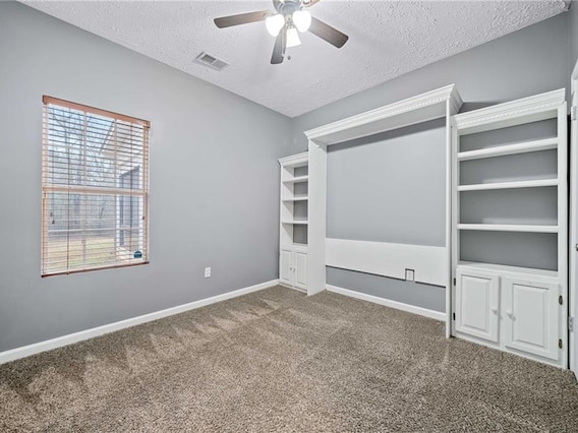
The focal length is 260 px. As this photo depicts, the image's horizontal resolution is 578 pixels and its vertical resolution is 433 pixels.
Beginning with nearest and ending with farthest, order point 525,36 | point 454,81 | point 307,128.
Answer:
1. point 525,36
2. point 454,81
3. point 307,128

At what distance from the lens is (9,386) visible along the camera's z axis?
1.72 m

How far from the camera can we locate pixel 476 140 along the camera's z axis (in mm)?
2473

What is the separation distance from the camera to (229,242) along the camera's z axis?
3490mm

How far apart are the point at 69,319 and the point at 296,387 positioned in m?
2.06

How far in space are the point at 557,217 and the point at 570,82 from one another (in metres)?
1.07

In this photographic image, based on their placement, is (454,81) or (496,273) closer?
(496,273)

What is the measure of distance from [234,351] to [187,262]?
4.33ft

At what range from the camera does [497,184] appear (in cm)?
211

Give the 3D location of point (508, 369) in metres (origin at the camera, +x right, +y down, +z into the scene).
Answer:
(1.60, 1.11, 1.85)

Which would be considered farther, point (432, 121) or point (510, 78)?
point (432, 121)

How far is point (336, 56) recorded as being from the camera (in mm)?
2697

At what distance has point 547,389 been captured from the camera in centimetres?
163

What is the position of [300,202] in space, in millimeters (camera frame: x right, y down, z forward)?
(192, -224, 4185)

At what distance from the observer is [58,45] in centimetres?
221

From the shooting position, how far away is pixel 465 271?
2278 millimetres

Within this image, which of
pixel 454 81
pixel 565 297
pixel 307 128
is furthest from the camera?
pixel 307 128

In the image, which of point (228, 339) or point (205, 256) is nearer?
point (228, 339)

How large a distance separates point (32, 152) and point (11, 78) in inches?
22.1

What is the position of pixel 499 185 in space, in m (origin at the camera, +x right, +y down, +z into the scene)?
(1.73, -0.26, 2.09)

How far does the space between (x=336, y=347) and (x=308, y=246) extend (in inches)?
61.7

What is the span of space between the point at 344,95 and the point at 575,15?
85.3 inches

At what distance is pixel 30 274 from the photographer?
2096mm
